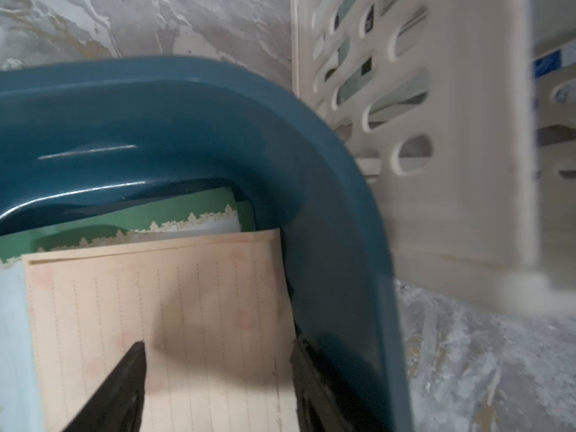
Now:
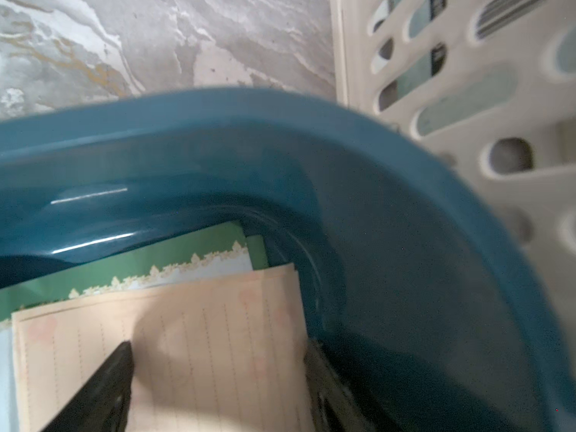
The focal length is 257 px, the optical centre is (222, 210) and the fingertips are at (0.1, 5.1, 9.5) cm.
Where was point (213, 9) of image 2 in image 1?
out of view
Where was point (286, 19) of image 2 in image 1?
[253, 11]
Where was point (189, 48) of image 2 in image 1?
[169, 31]
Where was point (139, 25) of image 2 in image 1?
[125, 8]
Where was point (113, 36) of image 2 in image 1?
[102, 16]
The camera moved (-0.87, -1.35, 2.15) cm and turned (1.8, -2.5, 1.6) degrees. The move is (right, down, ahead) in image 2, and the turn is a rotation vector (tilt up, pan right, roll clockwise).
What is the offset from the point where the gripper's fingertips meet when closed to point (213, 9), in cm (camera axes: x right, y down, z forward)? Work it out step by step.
Same point in image 1: out of view, so can't triangulate
Depth by eye ≈ 10.8 cm
Right of the camera ≈ -0.3 cm
Down from the camera ≈ -7.9 cm
From the fingertips = (right, down, depth) - fingertips = (-0.3, -7.9, 10.8) - (0.1, 5.1, 9.5) = (-0.4, -13.0, 1.3) cm
If I closed now, would that point be between the fingertips? no
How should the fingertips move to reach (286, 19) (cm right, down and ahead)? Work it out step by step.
Same point in image 1: (253, 11)
Lens distortion: small
Corrected for the turn = (253, 11) rotated by (-1.8, 2.5, -1.6) degrees = (258, 22)
Shift in x = 258 - 286 = -28 px
Pixels from centre = 258 - 222 = 36 px
Depth = (focal length · move right - pixels from centre · move ahead) / shift = (257 · (-0.87) - 36 · 2.15) / (-28) = (-223.59 - 77.4) / (-28) = -300.99 / (-28) = 10.7 cm
Right of the camera ≈ 2.7 cm
Down from the camera ≈ -7.4 cm
From the fingertips = (right, down, depth) - fingertips = (2.7, -7.4, 10.7) - (0.1, 5.1, 9.5) = (2.6, -12.5, 1.2) cm
If I closed now, would that point be between the fingertips? no
